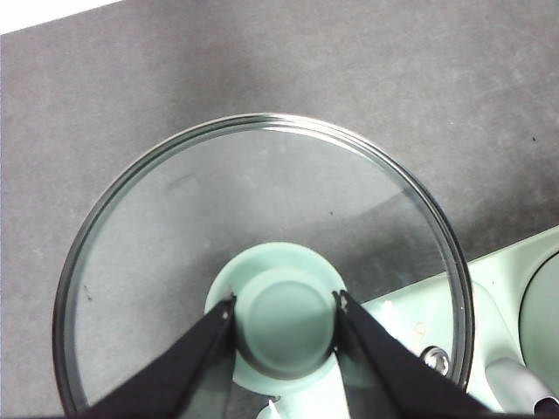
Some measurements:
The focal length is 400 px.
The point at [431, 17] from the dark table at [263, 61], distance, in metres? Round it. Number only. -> 0.19
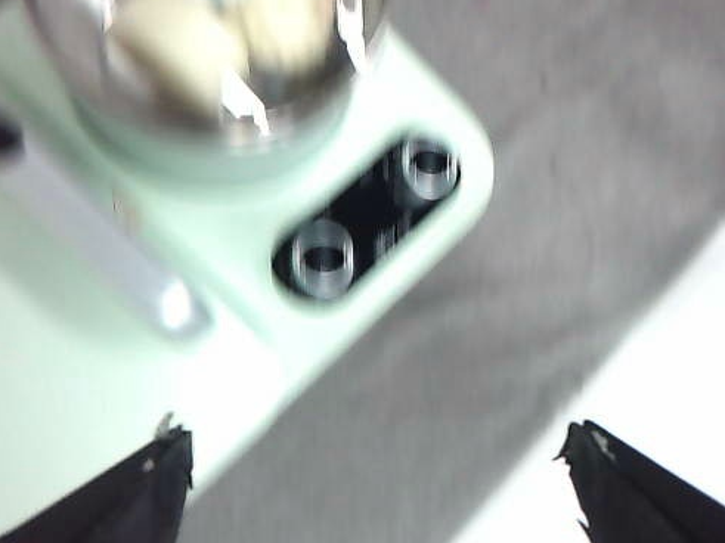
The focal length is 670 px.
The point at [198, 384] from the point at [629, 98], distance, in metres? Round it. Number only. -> 0.38
